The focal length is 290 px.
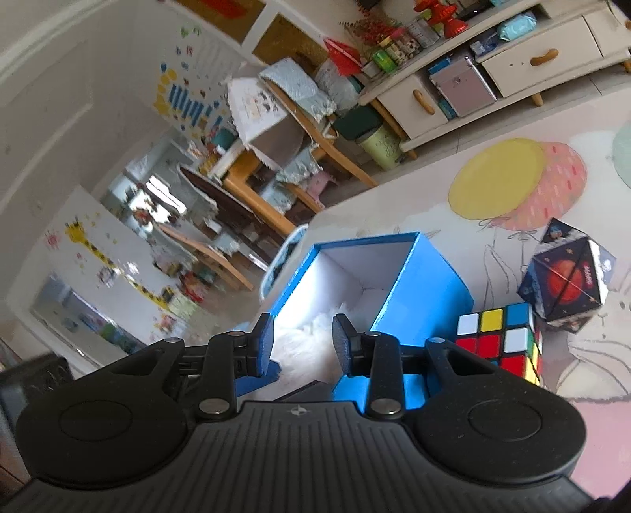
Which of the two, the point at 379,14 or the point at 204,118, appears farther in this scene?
the point at 204,118

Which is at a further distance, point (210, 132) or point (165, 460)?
point (210, 132)

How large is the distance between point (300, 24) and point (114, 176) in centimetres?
359.1

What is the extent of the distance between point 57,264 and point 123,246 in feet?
3.23

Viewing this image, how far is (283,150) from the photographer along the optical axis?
160.5 cm

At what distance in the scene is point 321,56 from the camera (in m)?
1.47

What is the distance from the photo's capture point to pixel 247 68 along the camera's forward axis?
1.43 metres

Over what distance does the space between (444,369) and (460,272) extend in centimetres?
22.4

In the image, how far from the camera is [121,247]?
3228 millimetres

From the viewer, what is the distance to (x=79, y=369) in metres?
2.55

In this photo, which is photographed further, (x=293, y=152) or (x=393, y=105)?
(x=293, y=152)

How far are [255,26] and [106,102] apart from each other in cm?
202.1

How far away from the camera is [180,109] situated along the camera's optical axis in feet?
8.13

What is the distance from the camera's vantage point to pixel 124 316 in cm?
315.2

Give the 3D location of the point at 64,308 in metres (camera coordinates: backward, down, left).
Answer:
(-3.223, 0.857, 3.507)

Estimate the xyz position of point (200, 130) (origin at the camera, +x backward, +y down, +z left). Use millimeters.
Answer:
(-2632, -1187, 1007)

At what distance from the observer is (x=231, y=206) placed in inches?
67.16

